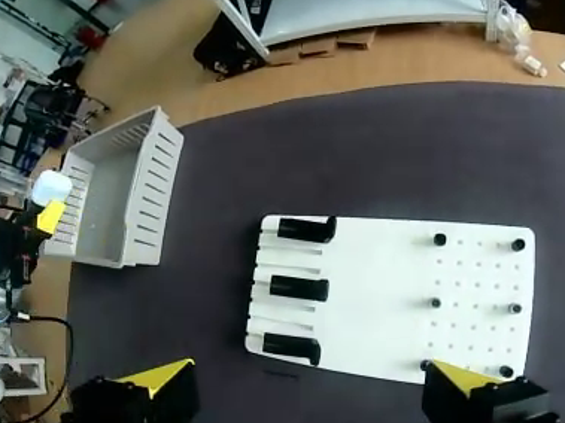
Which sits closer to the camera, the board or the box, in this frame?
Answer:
The board.
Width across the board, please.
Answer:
Approx. 15.9 centimeters.
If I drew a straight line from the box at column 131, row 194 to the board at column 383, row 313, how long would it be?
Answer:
Approx. 34.5 centimeters.
